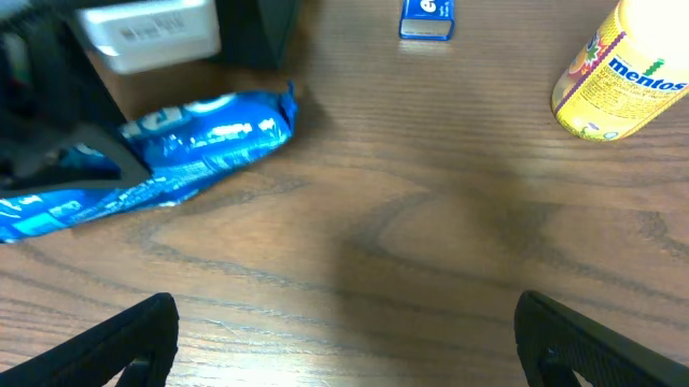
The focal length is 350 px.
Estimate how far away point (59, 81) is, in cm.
12.5
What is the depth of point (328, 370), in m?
0.18
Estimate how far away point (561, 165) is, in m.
0.22
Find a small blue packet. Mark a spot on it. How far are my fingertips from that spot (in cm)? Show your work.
Where the fingertips would meet: at (340, 320), depth ≈ 9.5 cm
Small blue packet: at (426, 22), depth ≈ 25.0 cm
Forward = object depth - fingertip depth = 25.0 - 9.5 = 15.5 cm
Right of the fingertips ≈ 6.2 cm
Down from the fingertips ≈ -15.7 cm
Distance = √(forward² + right² + down²) = √(15.5² + 6.2² + (-15.7)²) = 22.9 cm
